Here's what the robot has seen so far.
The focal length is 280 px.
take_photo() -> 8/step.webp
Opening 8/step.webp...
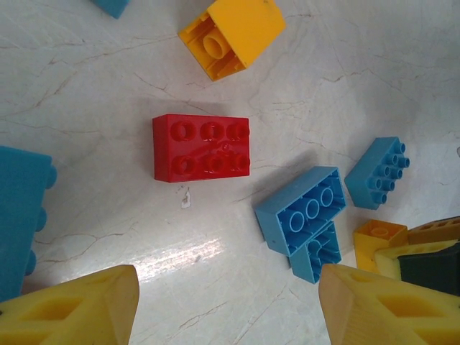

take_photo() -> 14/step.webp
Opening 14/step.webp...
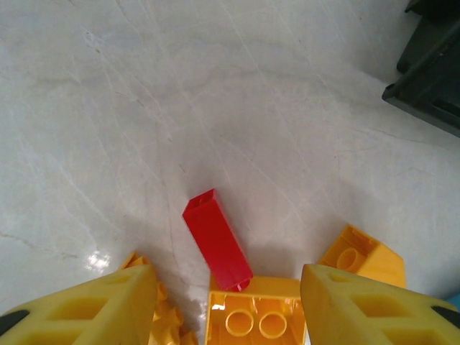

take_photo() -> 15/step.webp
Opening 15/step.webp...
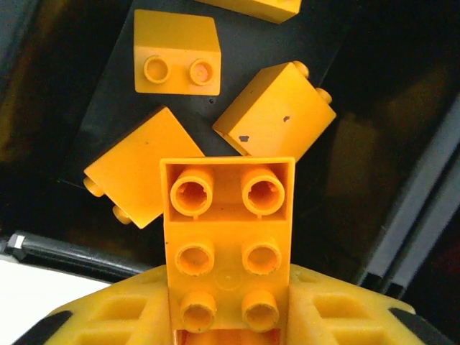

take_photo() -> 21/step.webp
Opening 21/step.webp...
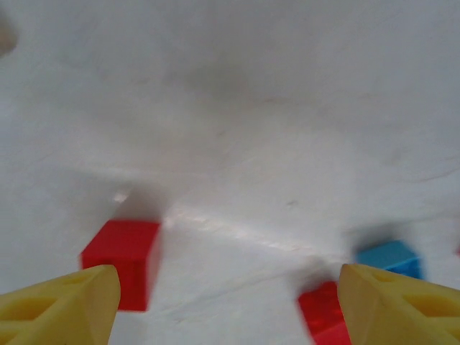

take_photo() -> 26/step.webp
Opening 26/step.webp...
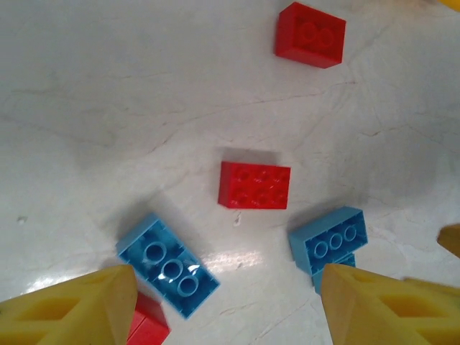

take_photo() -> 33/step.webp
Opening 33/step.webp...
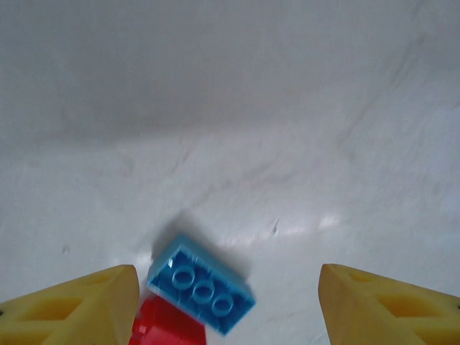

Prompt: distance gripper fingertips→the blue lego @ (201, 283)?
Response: The separation between the fingertips and the blue lego @ (201, 283) measures 8.5 centimeters.

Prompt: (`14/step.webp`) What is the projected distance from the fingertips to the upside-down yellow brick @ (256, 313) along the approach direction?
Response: The forward offset of the upside-down yellow brick @ (256, 313) from the gripper's fingertips along the approach axis is 2.3 centimeters.

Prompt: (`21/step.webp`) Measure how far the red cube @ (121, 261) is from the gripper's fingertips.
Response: Measured from the fingertips, the red cube @ (121, 261) is 6.6 centimeters away.

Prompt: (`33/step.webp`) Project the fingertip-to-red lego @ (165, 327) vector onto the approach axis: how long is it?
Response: Along where the gripper points, the separation between its tips and the red lego @ (165, 327) is 4.2 centimeters.

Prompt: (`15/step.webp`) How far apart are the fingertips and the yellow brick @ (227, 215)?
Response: From the fingertips, the distance to the yellow brick @ (227, 215) comes to 3.4 centimeters.

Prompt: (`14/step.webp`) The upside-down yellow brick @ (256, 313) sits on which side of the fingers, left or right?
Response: Aligning the TCP with the upside-down yellow brick @ (256, 313) requires a shift to the right.

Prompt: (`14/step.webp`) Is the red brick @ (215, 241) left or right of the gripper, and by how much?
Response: The left/right gap between the gripper fingers and the red brick @ (215, 241) measures 0.5 centimeters to the left.

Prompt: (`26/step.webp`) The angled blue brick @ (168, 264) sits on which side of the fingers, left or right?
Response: Horizontally, the angled blue brick @ (168, 264) is offset from the gripper to the left.

